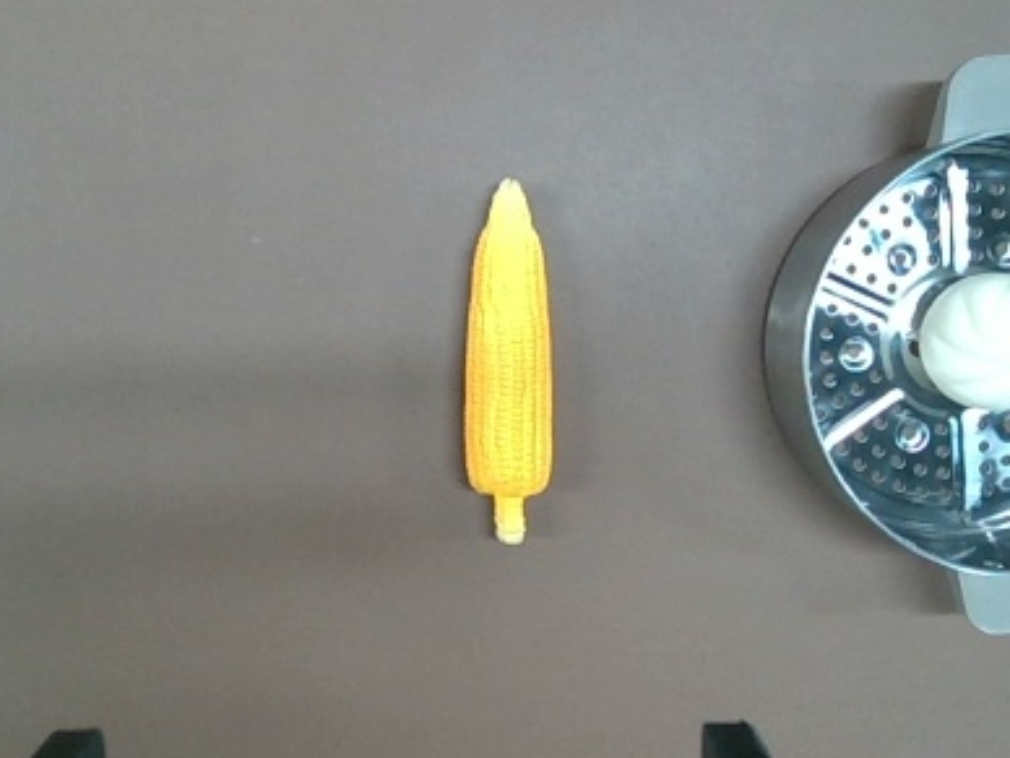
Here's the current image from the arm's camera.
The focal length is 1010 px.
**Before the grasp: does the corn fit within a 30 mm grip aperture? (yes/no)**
no

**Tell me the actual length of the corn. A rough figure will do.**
207 mm

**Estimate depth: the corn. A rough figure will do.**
556 mm

